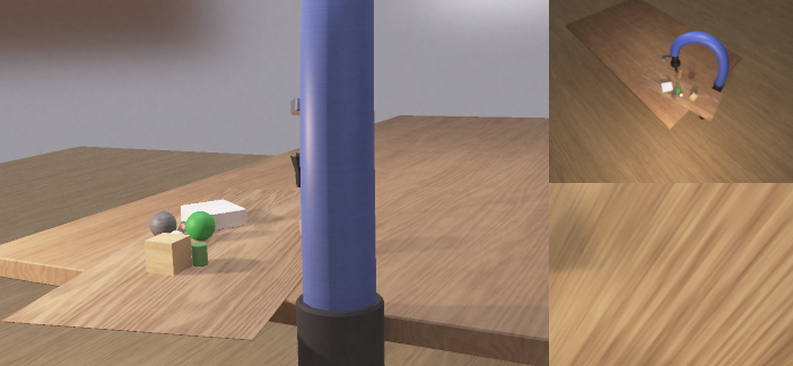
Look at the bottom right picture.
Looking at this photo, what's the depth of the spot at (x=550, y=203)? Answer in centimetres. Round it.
The depth is 16 centimetres.

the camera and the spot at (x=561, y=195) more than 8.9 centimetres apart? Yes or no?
Yes

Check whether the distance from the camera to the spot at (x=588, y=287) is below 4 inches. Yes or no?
No

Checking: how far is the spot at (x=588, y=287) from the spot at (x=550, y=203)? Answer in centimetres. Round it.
4 centimetres

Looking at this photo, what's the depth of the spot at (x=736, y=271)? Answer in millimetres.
It's roughly 157 millimetres from the lens.

